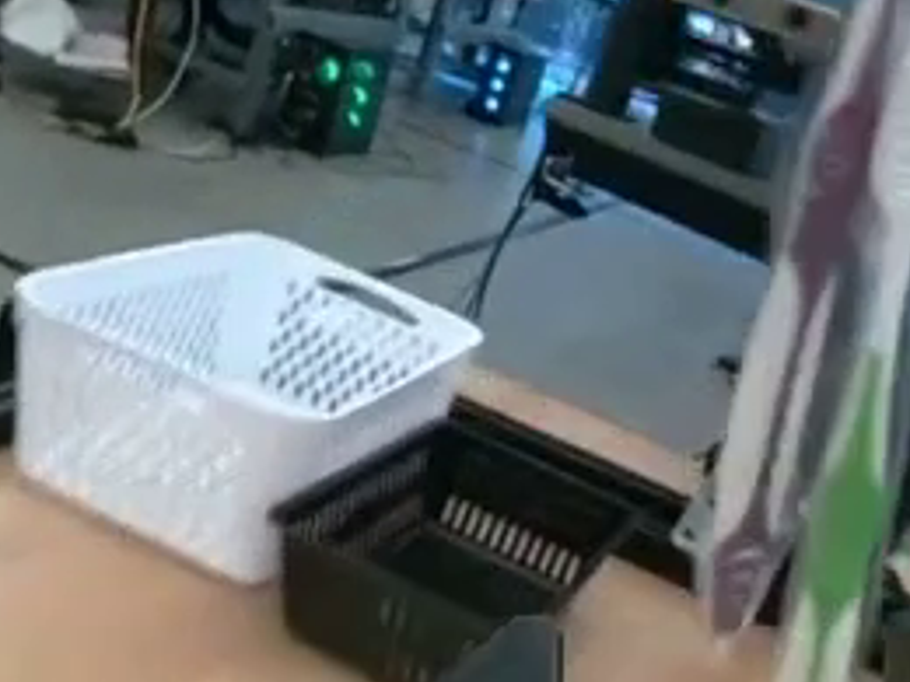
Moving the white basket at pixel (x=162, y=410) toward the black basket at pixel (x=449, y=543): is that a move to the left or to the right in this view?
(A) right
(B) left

(A) right

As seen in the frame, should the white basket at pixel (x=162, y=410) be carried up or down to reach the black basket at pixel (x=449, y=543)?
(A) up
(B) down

(B) down

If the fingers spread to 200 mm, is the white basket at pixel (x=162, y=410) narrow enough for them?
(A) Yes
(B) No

(A) Yes

